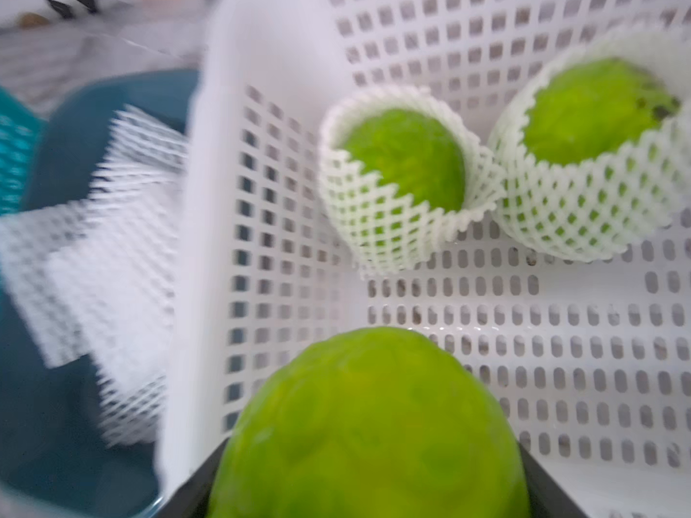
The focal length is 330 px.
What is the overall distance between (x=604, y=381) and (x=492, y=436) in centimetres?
14.1

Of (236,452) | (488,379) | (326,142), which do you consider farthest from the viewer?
(488,379)

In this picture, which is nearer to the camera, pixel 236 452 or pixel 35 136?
pixel 236 452

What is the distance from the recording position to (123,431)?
0.765ft

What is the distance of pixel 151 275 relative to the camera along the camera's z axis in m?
0.195

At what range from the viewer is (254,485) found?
0.062 metres

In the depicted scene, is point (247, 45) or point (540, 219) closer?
point (540, 219)

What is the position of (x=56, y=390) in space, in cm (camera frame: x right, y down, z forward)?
(-20.2, 8.7, 24.4)

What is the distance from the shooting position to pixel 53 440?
230mm

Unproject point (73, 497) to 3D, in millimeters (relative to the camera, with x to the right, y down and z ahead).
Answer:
(-151, 125, 191)

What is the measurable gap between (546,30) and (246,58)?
14.1 centimetres

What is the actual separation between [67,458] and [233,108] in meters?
0.235

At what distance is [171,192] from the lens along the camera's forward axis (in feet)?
0.692

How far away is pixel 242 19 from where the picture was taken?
148 millimetres

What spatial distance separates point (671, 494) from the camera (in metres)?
0.144

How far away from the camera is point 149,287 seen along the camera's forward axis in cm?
19.5

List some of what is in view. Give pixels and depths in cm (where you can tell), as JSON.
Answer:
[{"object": "white lattice basket", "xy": [665, 360], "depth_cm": 15.1}, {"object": "bumpy green custard apple", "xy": [363, 445]}]

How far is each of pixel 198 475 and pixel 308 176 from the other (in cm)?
13.8
